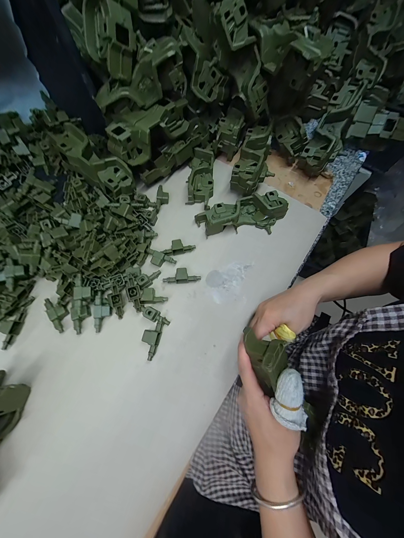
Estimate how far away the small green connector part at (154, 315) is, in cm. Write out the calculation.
Endpoints: (143, 309), (169, 324)
Physical size: about 5.2 cm
Apparent size = sqrt((169 - 143)^2 + (324 - 309)^2) = 30 px
Focal length: about 190 px
Distance from the camera = focal length * physical size / apparent size = 190 * 5.2 / 30 = 32.9 cm
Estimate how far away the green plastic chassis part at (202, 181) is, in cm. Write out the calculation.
Endpoints: (201, 148), (199, 203)
Physical size: about 12.0 cm
Apparent size = sqrt((201 - 199)^2 + (203 - 148)^2) = 55 px
Distance from the camera = focal length * physical size / apparent size = 190 * 12.0 / 55 = 41.5 cm
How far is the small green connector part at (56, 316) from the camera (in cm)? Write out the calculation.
Endpoints: (44, 301), (64, 331)
Physical size: about 6.1 cm
Apparent size = sqrt((64 - 44)^2 + (331 - 301)^2) = 36 px
Distance from the camera = focal length * physical size / apparent size = 190 * 6.1 / 36 = 32.2 cm
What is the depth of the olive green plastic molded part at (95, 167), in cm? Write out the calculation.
Endpoints: (54, 134), (133, 194)
Physical size: about 19.5 cm
Apparent size = sqrt((133 - 54)^2 + (194 - 134)^2) = 99 px
Distance from the camera = focal length * physical size / apparent size = 190 * 19.5 / 99 = 37.4 cm
